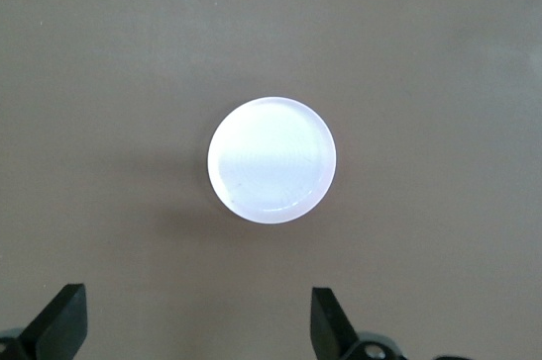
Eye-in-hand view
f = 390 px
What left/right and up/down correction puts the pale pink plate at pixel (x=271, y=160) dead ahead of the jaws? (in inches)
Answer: It needs 3.2 inches right and 0.3 inches up.
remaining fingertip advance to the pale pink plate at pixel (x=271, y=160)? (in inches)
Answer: Approx. 16.1 inches.
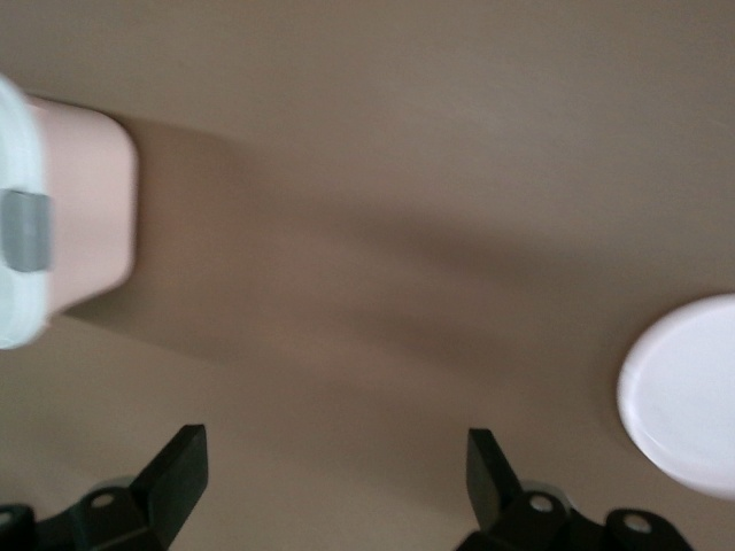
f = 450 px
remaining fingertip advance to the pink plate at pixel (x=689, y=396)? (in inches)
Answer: Approx. 9.2 inches.
